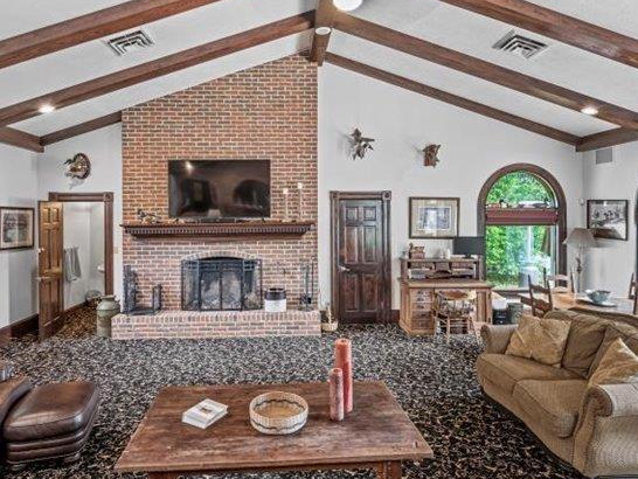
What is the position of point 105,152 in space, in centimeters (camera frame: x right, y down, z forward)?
(-339, -138, 687)

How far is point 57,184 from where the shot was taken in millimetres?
6817

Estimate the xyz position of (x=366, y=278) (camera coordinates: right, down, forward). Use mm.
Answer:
(761, 641, 7170)

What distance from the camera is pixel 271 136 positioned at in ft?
22.5

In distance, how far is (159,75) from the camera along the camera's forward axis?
18.1ft

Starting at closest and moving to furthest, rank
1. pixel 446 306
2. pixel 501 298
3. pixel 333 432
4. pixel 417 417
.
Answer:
pixel 333 432 → pixel 417 417 → pixel 446 306 → pixel 501 298

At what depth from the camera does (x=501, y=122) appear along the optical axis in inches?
291

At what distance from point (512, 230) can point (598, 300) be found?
8.92 ft

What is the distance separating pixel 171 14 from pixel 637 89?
5.12 m

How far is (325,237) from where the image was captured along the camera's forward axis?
709 cm

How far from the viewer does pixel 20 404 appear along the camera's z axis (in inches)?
118

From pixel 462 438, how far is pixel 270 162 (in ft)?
15.6

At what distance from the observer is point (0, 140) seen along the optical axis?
570 cm

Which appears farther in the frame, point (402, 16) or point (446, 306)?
point (446, 306)

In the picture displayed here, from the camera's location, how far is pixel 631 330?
3.39m

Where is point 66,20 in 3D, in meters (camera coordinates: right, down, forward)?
(-2.18, -1.89, 3.75)

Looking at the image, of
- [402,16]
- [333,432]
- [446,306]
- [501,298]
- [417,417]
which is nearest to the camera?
[333,432]

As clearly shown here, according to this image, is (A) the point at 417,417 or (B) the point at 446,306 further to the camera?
(B) the point at 446,306

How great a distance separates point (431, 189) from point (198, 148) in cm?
379

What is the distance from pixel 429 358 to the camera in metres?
5.33

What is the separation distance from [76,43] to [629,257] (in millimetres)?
7432

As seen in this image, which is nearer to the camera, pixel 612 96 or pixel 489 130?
pixel 612 96

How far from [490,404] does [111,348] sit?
464 centimetres
